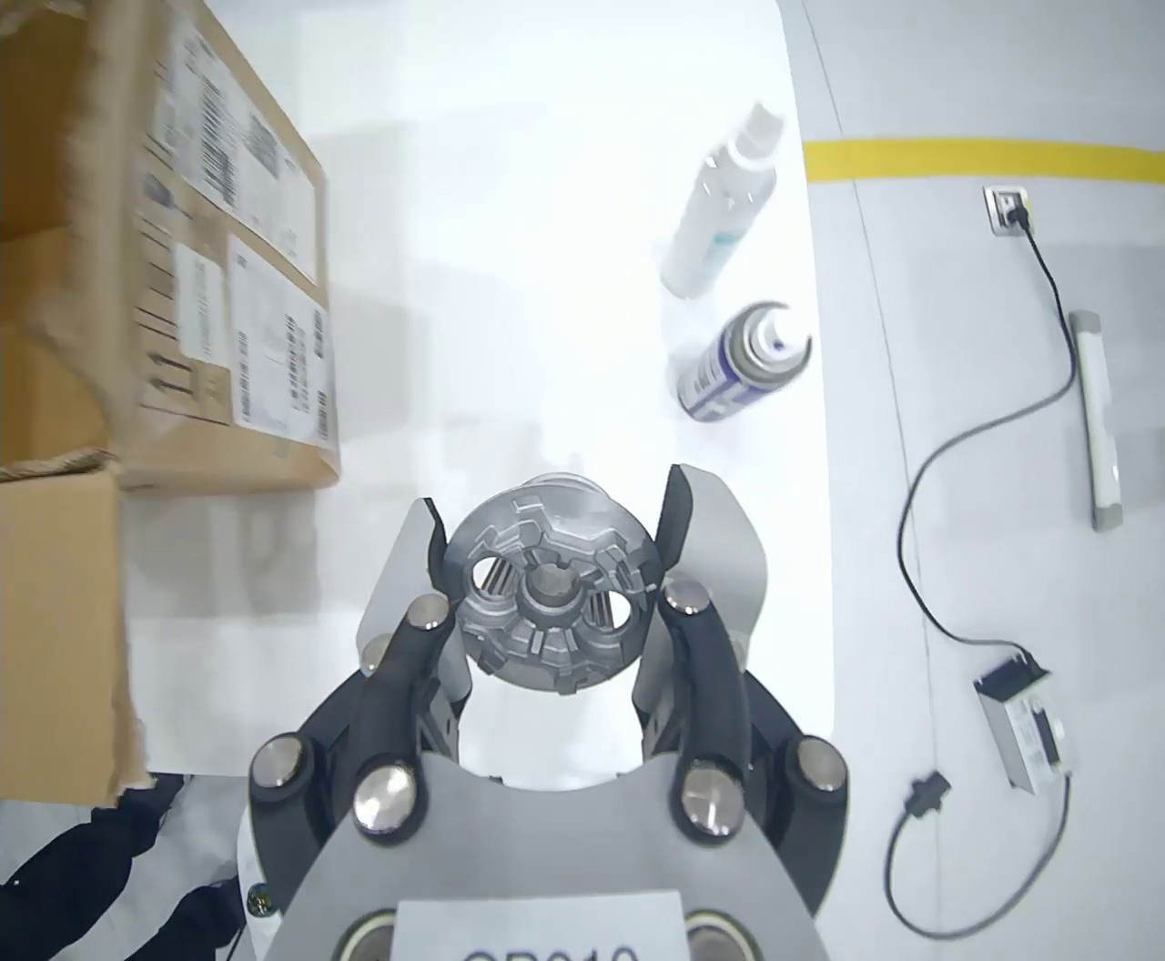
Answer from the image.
Q: is the white bottle at pixel x=724, y=213 over 0.02 meters wide
A: yes
Q: Give me the depth of the white bottle at pixel x=724, y=213. Round it.
A: 0.22 meters
Q: the blue-and-silver spray can at pixel x=744, y=362 or the power adapter at pixel x=1022, y=718 nearer to camera
A: the blue-and-silver spray can
Q: Say the depth of the box at pixel x=228, y=267. Round it.
A: 0.21 meters
